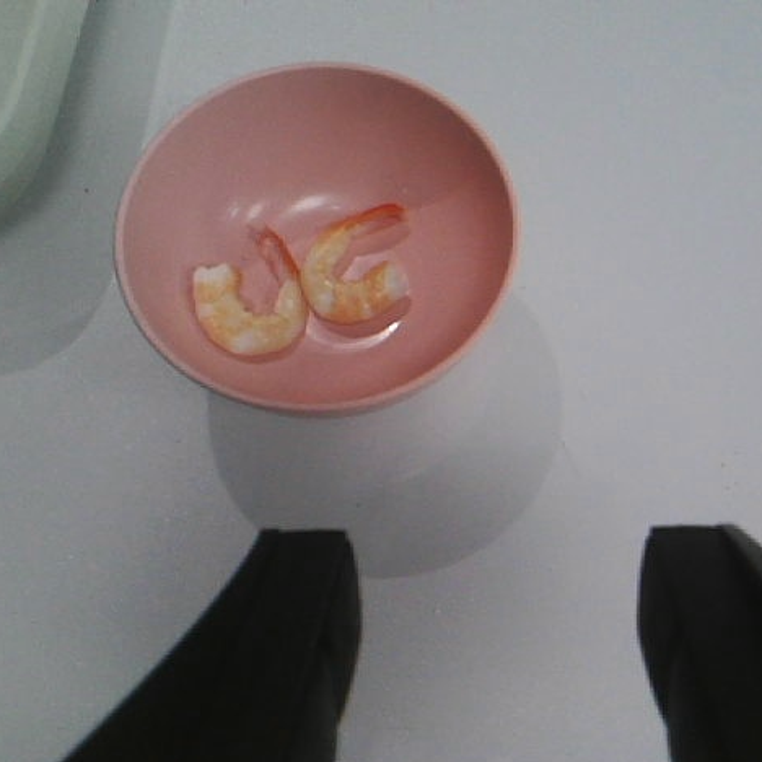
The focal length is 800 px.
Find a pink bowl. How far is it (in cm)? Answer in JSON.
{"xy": [293, 147], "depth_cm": 31.0}
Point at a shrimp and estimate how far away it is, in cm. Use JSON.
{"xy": [344, 302], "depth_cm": 31.2}
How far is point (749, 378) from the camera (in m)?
0.328
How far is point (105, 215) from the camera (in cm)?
33.5
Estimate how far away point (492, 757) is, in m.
0.276
